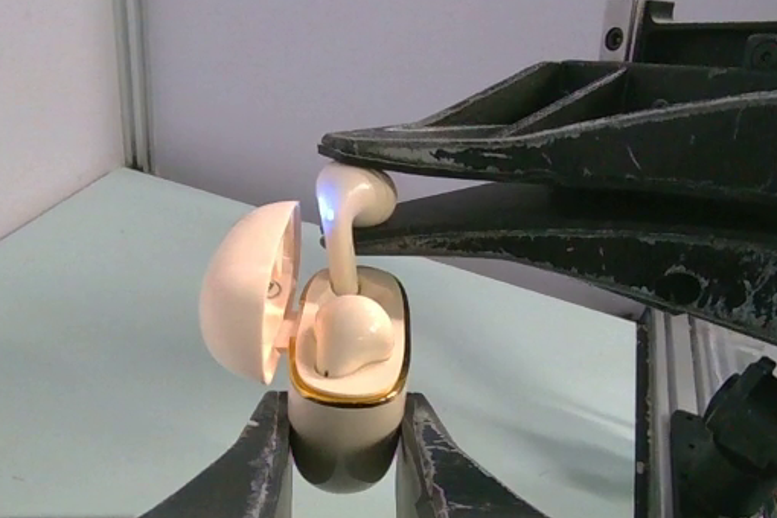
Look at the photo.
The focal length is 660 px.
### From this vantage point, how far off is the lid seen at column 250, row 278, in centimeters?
11 cm

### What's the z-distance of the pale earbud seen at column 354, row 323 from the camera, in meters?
0.12 m

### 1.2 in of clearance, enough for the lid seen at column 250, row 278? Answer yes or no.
yes

